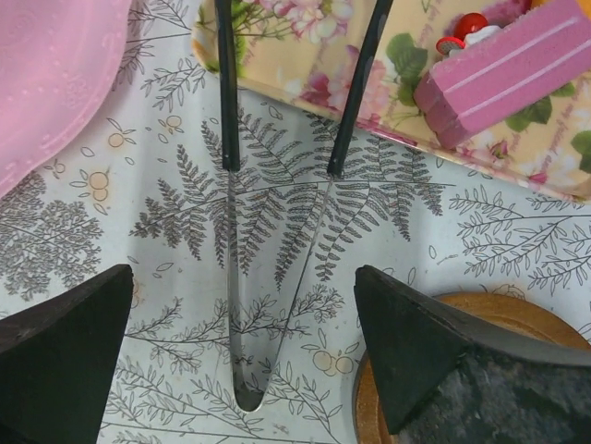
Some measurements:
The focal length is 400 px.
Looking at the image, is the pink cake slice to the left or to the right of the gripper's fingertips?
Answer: right
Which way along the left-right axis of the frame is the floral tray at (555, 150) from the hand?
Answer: right
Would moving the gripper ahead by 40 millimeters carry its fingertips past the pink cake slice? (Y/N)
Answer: N
